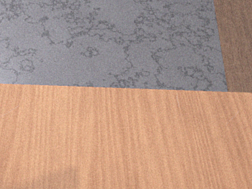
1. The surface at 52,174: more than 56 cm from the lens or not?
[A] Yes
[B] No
[B] No
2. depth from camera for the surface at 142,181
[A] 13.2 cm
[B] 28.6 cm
[B] 28.6 cm
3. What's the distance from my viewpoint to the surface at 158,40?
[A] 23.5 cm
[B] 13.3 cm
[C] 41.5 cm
[C] 41.5 cm
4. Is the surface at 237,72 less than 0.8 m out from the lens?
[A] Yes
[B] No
[B] No
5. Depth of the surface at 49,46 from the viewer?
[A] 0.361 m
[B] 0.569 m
[A] 0.361 m
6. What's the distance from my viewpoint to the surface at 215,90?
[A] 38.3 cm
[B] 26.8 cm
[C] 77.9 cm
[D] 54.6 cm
[A] 38.3 cm
